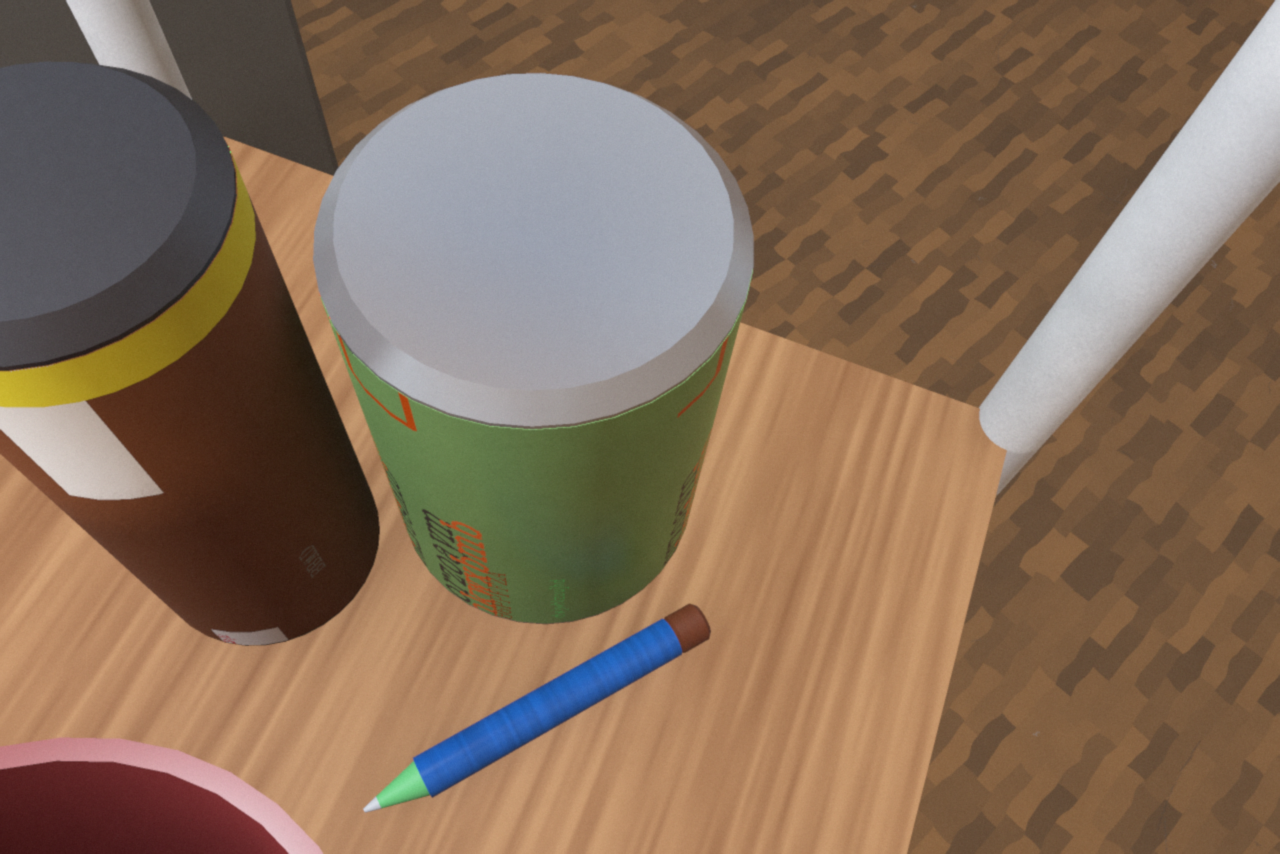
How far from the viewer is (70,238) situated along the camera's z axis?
0.135 m

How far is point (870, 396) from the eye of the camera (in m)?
0.287

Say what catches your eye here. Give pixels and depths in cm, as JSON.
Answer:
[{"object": "pen", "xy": [546, 707], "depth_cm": 23.3}]

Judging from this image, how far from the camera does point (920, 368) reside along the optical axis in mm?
659

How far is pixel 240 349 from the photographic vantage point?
0.155m

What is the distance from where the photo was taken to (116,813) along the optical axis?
0.514 feet

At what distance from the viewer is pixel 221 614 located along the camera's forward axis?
21.9cm

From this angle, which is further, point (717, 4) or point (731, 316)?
point (717, 4)

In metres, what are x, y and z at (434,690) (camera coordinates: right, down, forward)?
(-0.048, 0.062, 0.243)

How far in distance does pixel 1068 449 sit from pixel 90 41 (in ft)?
1.835

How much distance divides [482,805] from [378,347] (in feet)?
0.397

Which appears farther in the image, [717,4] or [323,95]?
[717,4]

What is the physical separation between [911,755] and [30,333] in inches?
7.90

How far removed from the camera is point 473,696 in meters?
0.242

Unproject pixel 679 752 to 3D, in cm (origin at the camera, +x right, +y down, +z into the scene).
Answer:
(0.9, 7.6, 23.9)

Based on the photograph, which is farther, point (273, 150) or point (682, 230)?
point (273, 150)

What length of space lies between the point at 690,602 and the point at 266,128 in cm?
37.0

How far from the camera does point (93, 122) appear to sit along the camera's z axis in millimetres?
144
